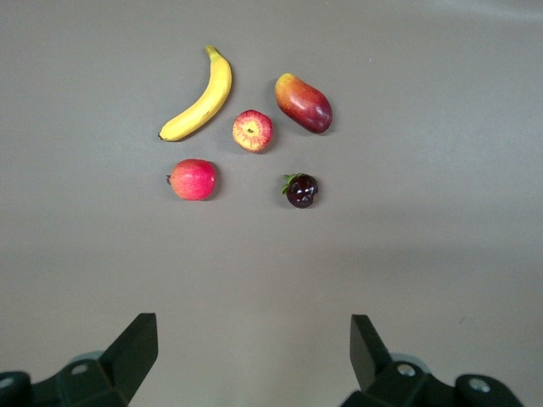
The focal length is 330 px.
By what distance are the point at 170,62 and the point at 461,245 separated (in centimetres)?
65.0

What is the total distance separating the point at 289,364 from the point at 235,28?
660 mm

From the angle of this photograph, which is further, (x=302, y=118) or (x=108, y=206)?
(x=108, y=206)

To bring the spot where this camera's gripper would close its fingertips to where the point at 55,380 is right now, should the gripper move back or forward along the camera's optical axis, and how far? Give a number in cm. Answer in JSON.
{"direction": "back", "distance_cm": 6.2}

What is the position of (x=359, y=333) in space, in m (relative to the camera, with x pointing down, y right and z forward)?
(0.052, 0.035, 0.134)

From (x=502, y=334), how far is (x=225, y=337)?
1.801 feet

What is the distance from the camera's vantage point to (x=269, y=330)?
2.170ft

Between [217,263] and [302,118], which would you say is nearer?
[302,118]

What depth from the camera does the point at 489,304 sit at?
63.4cm

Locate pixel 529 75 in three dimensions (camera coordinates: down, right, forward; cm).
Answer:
(-23.6, 45.7, 58.5)

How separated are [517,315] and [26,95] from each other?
1.040m

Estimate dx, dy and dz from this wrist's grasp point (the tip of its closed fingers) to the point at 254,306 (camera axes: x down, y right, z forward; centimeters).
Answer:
(13.7, -3.0, 49.3)

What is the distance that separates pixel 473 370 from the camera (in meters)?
0.650

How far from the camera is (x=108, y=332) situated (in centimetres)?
67.8

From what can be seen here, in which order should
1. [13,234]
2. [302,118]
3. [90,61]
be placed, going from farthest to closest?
[13,234]
[90,61]
[302,118]

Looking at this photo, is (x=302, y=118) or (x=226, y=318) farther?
(x=226, y=318)

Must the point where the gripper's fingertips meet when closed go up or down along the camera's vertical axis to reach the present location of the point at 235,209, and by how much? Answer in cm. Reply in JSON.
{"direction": "up", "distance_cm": 5.9}

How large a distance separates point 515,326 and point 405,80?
522 millimetres

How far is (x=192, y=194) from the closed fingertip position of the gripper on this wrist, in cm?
44.3

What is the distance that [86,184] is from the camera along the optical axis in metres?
0.642

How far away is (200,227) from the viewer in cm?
64.3

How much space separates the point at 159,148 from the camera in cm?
62.9

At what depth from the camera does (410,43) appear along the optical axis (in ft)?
1.929

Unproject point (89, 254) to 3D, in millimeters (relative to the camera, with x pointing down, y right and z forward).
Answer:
(96, -373, 659)

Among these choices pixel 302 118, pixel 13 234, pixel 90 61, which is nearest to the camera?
pixel 302 118

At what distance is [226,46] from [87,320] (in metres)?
0.616

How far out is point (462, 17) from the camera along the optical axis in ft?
1.901
